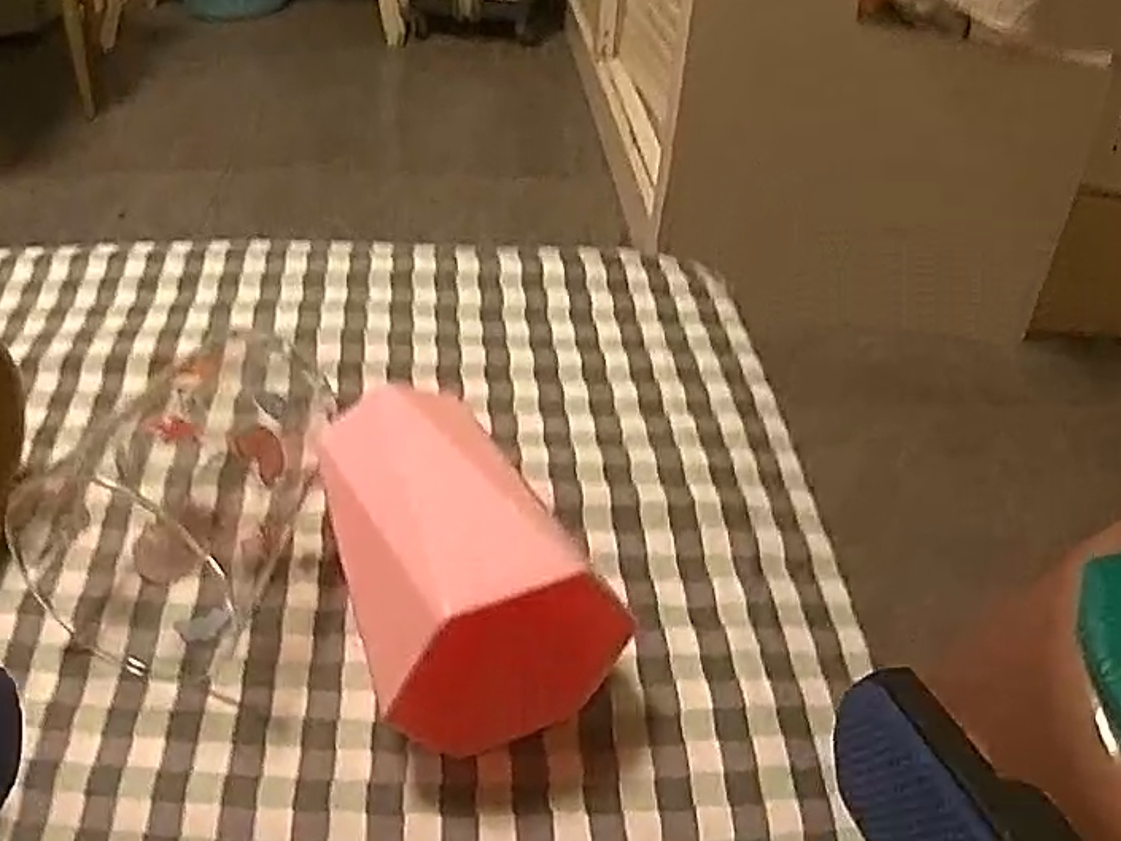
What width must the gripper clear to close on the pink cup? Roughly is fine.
Best guess: 57mm.
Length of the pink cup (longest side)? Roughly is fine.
That's around 107mm.
